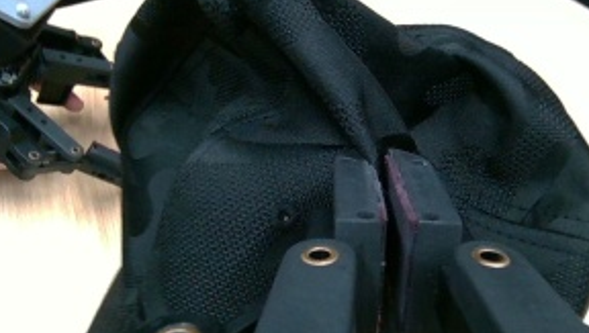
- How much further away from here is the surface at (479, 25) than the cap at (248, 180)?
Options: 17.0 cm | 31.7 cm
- 31.7 cm
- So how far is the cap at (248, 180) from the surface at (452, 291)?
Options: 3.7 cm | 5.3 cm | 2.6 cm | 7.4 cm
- 5.3 cm
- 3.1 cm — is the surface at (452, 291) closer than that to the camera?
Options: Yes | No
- No
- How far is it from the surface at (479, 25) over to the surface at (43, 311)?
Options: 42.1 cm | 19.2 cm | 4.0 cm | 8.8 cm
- 42.1 cm
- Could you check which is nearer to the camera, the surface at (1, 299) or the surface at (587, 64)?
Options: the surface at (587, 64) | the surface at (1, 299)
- the surface at (1, 299)
